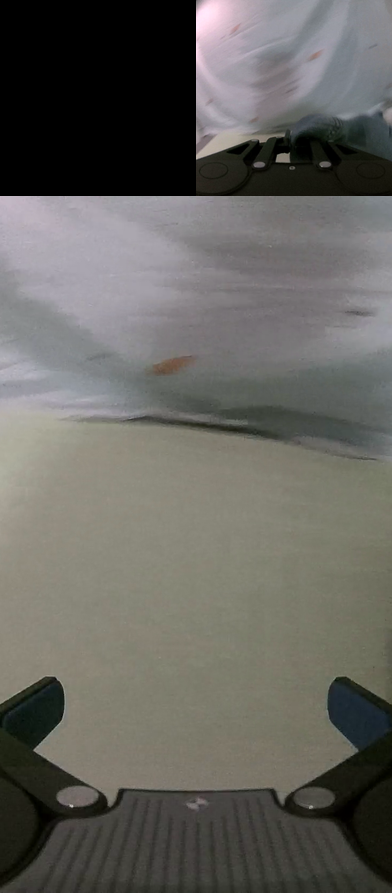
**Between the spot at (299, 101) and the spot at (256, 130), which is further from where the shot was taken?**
the spot at (256, 130)

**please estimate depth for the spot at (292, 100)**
roughly 559 millimetres

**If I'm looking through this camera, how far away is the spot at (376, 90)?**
roughly 507 millimetres

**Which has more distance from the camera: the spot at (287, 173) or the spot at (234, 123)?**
the spot at (234, 123)

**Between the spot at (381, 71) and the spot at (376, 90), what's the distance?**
roughly 111 millimetres

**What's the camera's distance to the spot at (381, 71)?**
roughly 466 millimetres

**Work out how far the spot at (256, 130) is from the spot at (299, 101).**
roughly 335 millimetres

